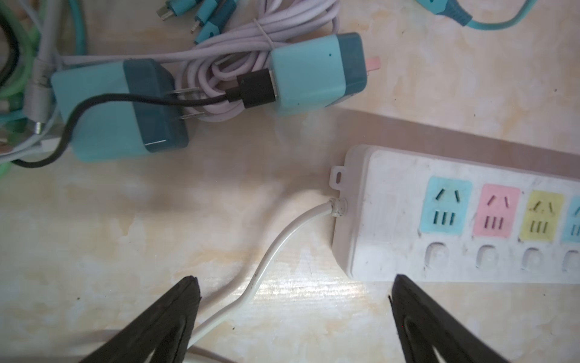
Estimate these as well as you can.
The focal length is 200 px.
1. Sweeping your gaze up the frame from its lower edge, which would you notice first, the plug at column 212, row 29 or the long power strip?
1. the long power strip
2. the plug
1
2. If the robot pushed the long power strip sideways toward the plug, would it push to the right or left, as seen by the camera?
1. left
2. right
1
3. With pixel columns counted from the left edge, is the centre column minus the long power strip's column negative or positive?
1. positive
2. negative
2
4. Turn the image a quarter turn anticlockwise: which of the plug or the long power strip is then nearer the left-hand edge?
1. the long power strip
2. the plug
2
